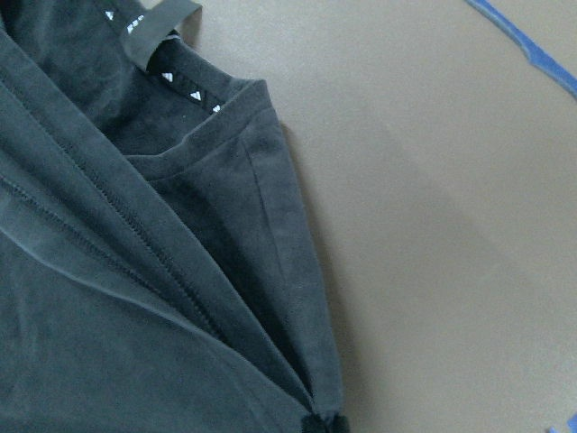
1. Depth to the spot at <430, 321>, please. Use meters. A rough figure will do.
That's 0.21 meters.
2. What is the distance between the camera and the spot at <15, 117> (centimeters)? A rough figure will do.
Maybe 22 centimeters.
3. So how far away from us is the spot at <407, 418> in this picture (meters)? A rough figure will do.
Close to 0.21 meters.
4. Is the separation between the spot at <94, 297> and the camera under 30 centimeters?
yes
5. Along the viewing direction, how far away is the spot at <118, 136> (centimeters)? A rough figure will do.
24 centimeters or so.
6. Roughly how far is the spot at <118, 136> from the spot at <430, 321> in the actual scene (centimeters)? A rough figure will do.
20 centimeters or so.
